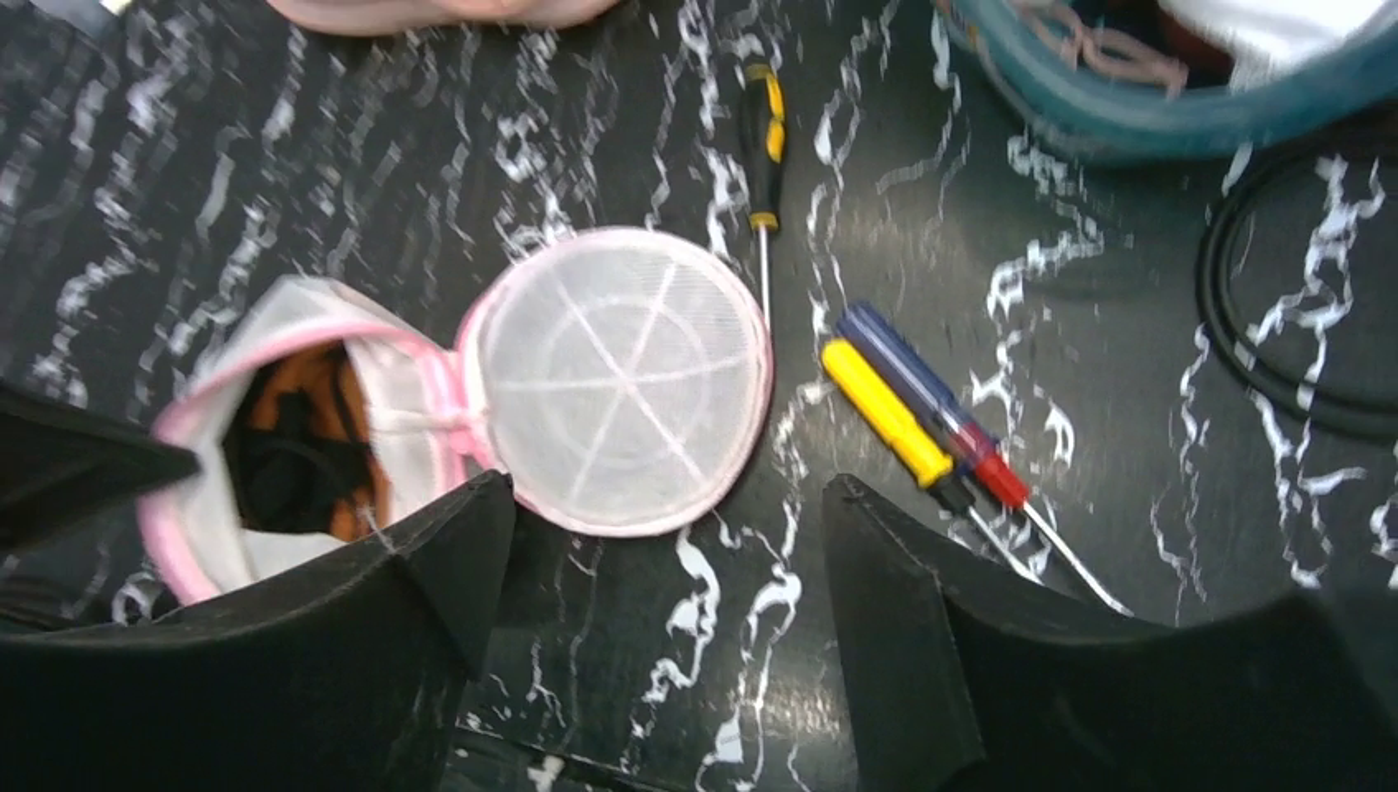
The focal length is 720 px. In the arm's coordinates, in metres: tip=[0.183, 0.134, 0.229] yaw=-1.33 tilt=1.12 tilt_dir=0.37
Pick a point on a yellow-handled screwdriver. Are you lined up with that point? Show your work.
Yellow-handled screwdriver: at (851, 372)
Spot straight below the gripper: (793, 534)
Error right in the picture ≈ 0.033 m
Error up in the picture ≈ 0.076 m
Picture right, in the arm's axes = (cos(yaw), sin(yaw)) = (cos(-1.33), sin(-1.33)) = (0.238, -0.971)
Picture up, in the arm's axes = (-sin(yaw), cos(yaw)) = (0.971, 0.238)
Move = error right × picture right + error up × picture up = 0.033 × (0.238, -0.971) + 0.076 × (0.971, 0.238) = (0.082, -0.014) m
Target = tip + move = (0.183, 0.134) + (0.082, -0.014) = (0.265, 0.120) m
Length of the move = √(0.082² + (-0.014)²) = 0.083 m
Lined up (within 0.02 m)? 0.083 ≥ 0.02, so no
